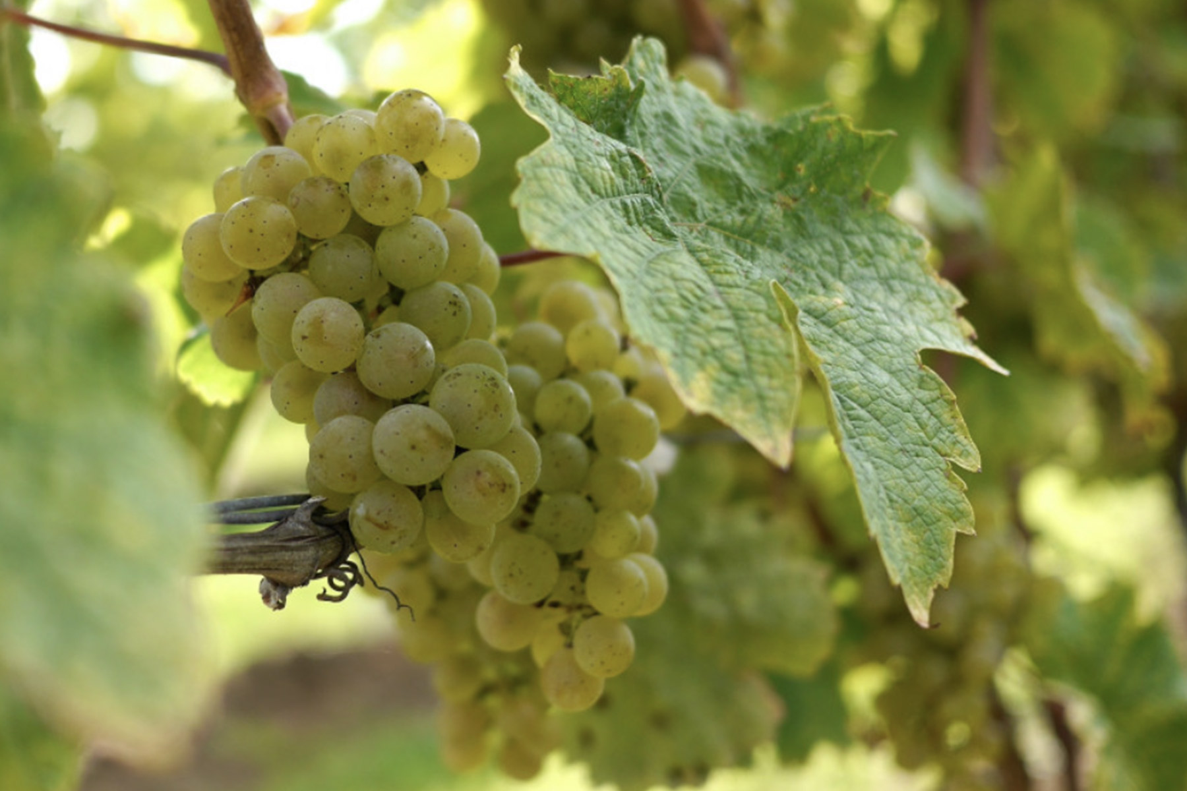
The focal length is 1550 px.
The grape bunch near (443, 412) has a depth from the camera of 26.7 cm.
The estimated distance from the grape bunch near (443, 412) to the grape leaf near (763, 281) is 6.0 cm.
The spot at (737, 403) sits 24.2 cm from the camera.
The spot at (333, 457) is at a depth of 26.5 cm.
